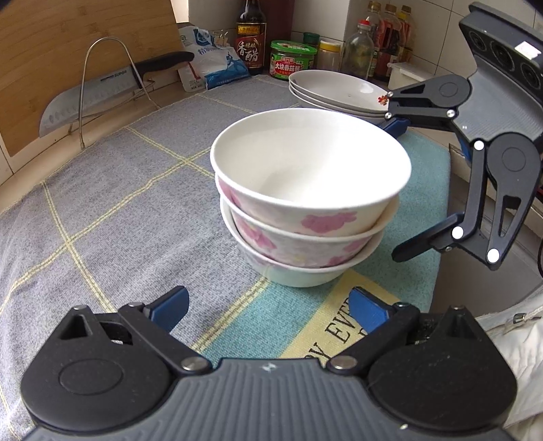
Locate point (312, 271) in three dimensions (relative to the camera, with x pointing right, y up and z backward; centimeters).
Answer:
(2.1, -2.6, -13.0)

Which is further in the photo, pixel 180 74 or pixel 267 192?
pixel 180 74

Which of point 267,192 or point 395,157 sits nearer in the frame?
point 395,157

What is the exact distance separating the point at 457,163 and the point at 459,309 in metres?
0.466

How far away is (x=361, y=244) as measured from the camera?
0.125 m

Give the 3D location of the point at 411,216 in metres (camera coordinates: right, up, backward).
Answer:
(0.147, 0.005, -0.238)

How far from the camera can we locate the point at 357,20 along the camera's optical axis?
0.464 m

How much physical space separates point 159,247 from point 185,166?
4.21 inches

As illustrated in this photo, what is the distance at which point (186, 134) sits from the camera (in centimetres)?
30.9

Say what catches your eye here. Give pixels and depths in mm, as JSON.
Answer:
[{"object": "grey checked cloth", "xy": [118, 203], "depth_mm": 218}, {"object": "salt bag", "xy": [211, 57], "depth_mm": 411}]

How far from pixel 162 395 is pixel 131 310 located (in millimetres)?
59

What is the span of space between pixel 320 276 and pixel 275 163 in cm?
8.7

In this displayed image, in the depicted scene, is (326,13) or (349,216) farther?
(326,13)

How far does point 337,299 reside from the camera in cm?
17.2

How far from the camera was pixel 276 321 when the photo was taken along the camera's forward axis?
15.9 centimetres

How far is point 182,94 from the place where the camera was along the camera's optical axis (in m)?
0.420

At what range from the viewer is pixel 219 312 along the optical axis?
16.0 cm

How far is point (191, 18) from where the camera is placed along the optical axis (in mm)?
403
